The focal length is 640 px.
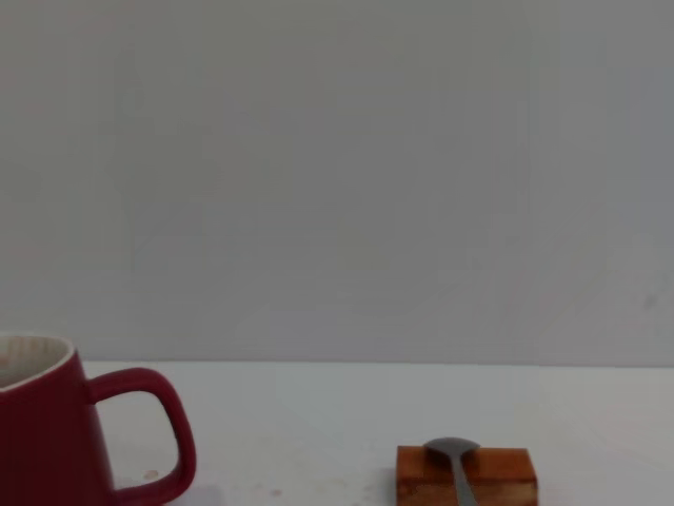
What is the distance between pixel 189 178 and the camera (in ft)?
1.43

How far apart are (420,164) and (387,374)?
5.68 inches

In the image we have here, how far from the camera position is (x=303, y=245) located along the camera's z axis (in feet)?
1.44

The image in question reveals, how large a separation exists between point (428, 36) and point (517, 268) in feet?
0.53

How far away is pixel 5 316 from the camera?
48.2 cm

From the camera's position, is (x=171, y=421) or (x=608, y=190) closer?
(x=171, y=421)

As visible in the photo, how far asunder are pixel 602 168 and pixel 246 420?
10.63 inches

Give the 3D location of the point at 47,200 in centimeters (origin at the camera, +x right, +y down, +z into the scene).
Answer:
(-20.8, -3.8, 45.1)

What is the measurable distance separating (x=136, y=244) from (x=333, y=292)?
144 millimetres

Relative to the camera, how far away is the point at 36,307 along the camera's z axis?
0.48m

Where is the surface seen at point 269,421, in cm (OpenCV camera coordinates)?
(-4.4, 9.7, 37.4)

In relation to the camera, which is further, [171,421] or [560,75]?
[560,75]

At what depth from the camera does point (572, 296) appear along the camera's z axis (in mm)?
431

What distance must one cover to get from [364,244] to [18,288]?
0.847 ft

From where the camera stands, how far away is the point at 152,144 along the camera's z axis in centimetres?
43.1

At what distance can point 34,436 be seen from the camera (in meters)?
0.21

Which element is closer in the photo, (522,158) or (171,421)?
(171,421)

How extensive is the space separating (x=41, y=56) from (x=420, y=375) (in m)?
0.33

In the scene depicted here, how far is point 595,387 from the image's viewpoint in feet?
1.34

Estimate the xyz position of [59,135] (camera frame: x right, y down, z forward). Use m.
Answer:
(-0.193, -0.081, 0.436)

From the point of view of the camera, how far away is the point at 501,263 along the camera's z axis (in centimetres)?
43.0
